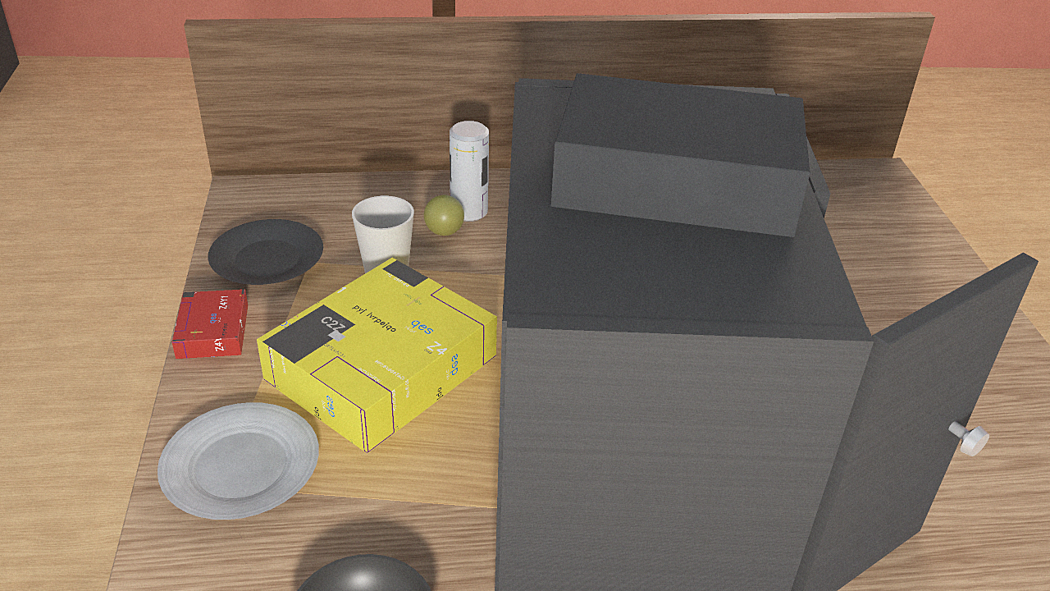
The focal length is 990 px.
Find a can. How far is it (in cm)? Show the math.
Pixel: (469, 167)
Edge pixels: (469, 121), (469, 221)
Size in pixels = 221 − 121 = 100 px
Actual size ≈ 14.0 cm
Distance from the camera = focal length × actual size ÷ size in pixels = 990 × 14.0 ÷ 100 = 138.6 cm
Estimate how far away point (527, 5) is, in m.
3.483
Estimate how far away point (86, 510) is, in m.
1.947
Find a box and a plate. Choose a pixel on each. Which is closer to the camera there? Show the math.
Box: at (210, 324), depth ≈ 115.8 cm
Plate: at (265, 251), depth ≈ 131.2 cm
Comparison: 115.8 < 131.2
Closer to the camera: box
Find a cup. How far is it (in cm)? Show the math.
Pixel: (383, 239)
Edge pixels: (356, 237), (412, 227)
Size in pixels = √((412 − 356)² + (237 − 227)²) = 57 px
Actual size ≈ 6.9 cm
Distance from the camera = focal length × actual size ÷ size in pixels = 990 × 6.9 ÷ 57 = 119.8 cm
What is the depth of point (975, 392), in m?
0.859
